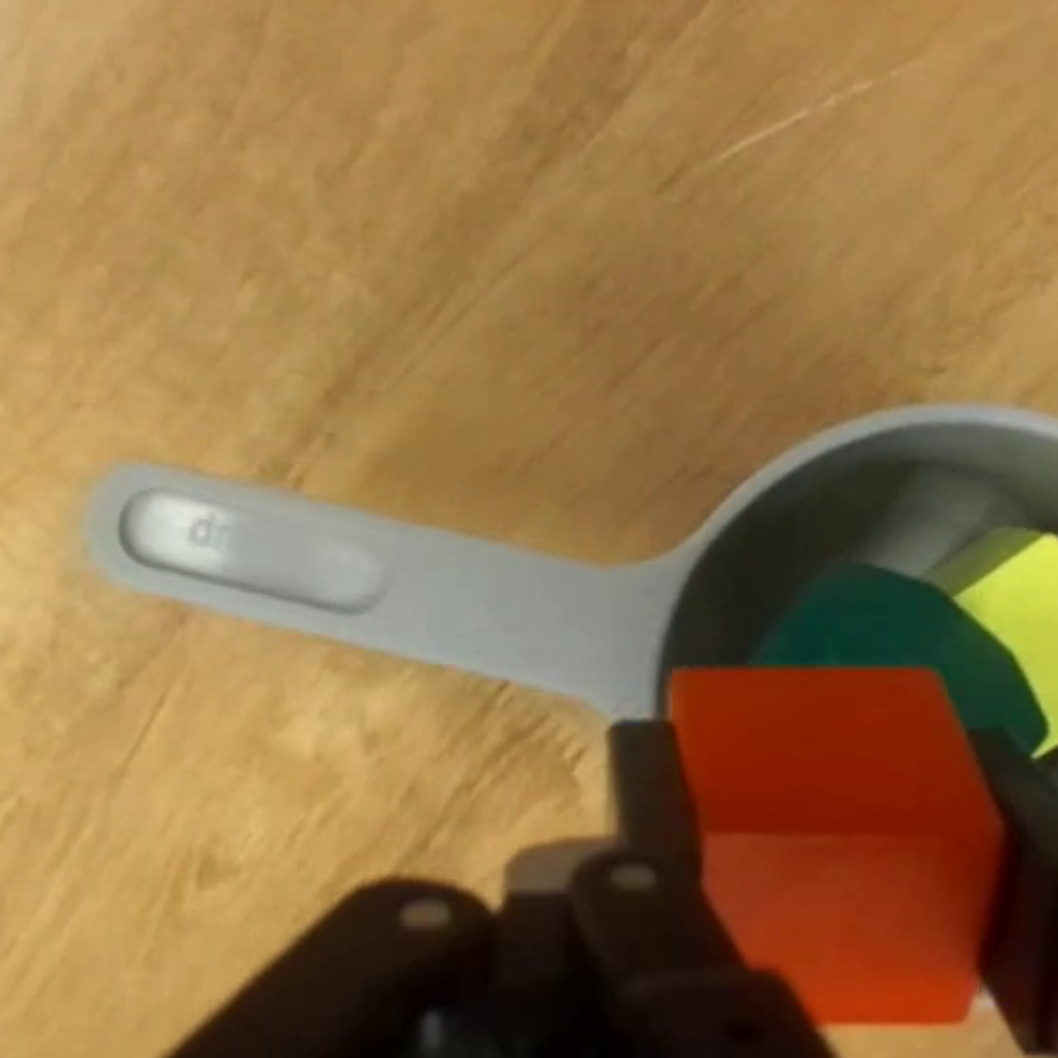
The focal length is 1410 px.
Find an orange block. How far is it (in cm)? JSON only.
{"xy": [849, 840], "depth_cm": 14.4}
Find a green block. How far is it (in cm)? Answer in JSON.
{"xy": [889, 621], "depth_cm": 20.4}
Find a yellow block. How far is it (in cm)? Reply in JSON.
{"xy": [1053, 632], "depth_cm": 21.6}
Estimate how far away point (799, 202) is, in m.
0.245
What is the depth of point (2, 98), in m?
0.253
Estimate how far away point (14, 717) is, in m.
0.268
